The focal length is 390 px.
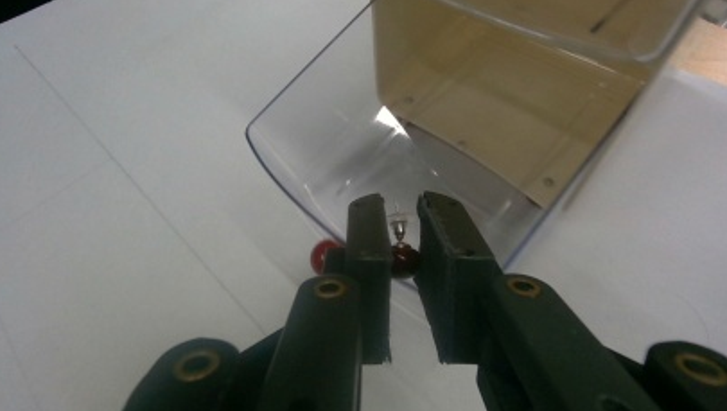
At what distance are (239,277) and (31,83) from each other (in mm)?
262

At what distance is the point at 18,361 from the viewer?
7.40 inches

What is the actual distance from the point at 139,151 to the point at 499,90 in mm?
233

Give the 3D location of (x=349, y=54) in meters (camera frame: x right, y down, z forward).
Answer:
(-0.010, -0.109, 0.281)

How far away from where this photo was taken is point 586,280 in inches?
7.21

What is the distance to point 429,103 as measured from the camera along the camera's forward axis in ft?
0.752

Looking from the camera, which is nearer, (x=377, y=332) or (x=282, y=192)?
(x=377, y=332)

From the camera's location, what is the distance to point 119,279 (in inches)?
8.14

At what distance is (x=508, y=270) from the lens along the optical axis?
0.188 meters

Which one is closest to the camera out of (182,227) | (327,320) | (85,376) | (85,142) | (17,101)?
(327,320)

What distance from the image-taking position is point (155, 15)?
1.136 feet

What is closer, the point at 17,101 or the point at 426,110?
the point at 426,110

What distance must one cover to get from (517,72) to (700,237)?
0.130 metres

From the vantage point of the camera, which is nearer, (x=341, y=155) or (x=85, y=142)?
(x=341, y=155)

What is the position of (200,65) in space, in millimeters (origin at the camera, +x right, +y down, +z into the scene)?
(-126, -108, 301)

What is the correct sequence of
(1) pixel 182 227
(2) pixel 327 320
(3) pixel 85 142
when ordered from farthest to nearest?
1. (3) pixel 85 142
2. (1) pixel 182 227
3. (2) pixel 327 320

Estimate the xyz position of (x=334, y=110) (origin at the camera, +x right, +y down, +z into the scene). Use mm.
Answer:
(-19, -62, 256)

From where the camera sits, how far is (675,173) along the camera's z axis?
0.210m

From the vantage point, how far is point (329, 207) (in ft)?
0.714

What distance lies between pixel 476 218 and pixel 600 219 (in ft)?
0.207

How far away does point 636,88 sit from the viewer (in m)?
0.217

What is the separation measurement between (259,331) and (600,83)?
23.0 centimetres

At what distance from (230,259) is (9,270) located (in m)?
0.127
